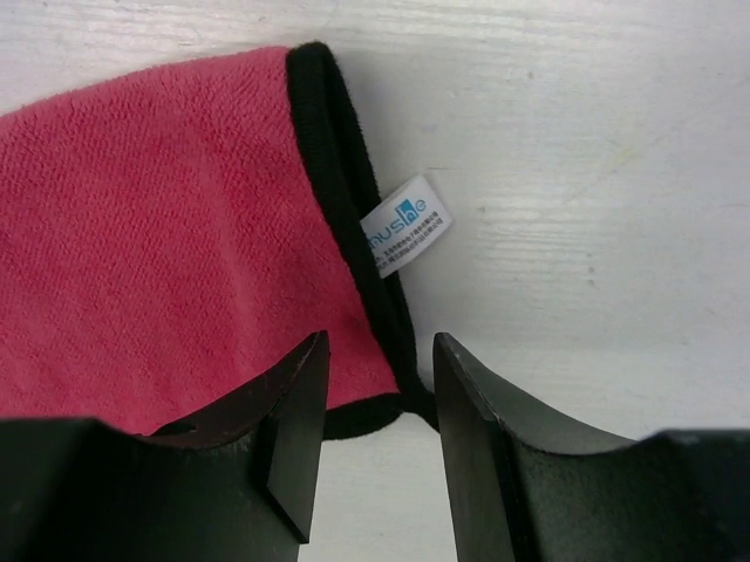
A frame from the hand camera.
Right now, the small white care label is 3.9 cm from the gripper tips.
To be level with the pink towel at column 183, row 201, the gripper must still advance 3.3 cm.
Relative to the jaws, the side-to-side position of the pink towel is 6.3 cm left.
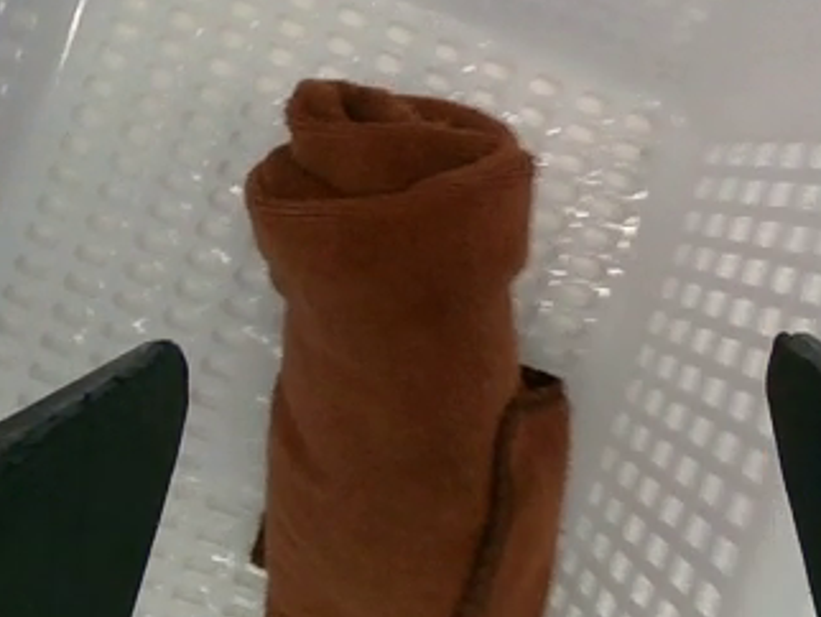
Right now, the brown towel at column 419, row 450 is 9.3 cm from the gripper tips.
